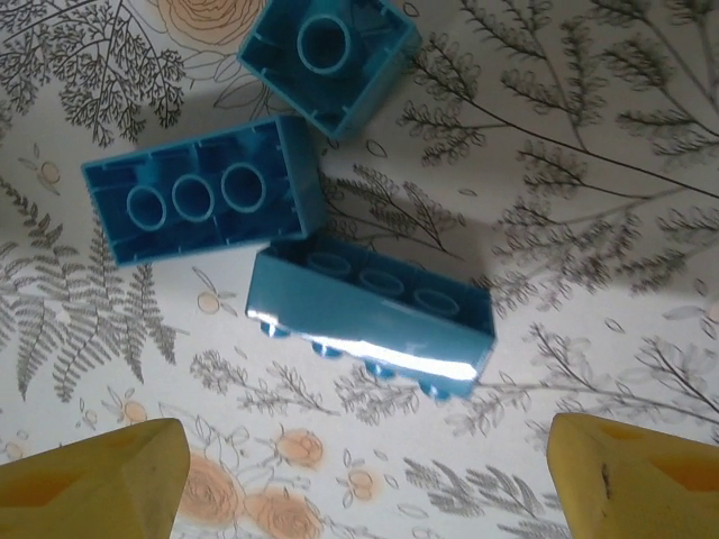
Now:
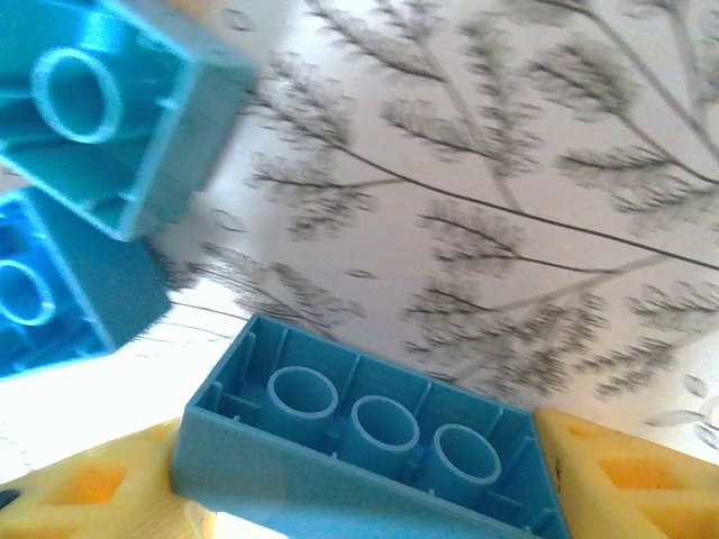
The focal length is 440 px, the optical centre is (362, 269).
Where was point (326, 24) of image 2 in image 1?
[470, 16]
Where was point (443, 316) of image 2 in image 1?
[524, 226]
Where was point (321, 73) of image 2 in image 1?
[462, 48]
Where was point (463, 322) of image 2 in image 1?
[537, 232]
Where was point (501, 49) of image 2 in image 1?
[586, 40]
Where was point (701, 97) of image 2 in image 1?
[715, 79]
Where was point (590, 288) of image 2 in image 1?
[631, 209]
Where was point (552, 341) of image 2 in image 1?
[600, 249]
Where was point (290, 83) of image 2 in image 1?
[440, 54]
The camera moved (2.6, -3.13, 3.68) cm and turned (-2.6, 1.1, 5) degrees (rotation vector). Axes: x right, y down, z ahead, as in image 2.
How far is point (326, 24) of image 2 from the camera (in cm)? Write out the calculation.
Same point in image 1: (470, 16)
Lens distortion: small
Corrected for the turn = (470, 16) rotated by (2.6, -1.1, -5) degrees = (440, -19)
Disparity in x = 440 - 326 = 114 px
Pixels from centre = 440 - 362 = 78 px
Depth = (focal length * move right - pixels from centre * move ahead) / disparity = (440 * 2.6 - 78 * 3.68) / 114 = (1144 - 287.04) / 114 = 856.96 / 114 = 7.5 cm
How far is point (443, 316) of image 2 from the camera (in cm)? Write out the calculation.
Same point in image 1: (524, 226)
Lens distortion: small
Corrected for the turn = (524, 226) rotated by (2.6, -1.1, -5) degrees = (510, 193)
Disparity in y = 193 - 316 = -123 px
Pixels from centre = 193 - 269 = -76 px
Depth = (focal length * move down - pixels from centre * move ahead) / disparity = (440 * (-3.13) - (-76) * 3.68) / (-123) = (-1377.2 - (-279.68)) / (-123) = -1097.52 / (-123) = 8.9 cm
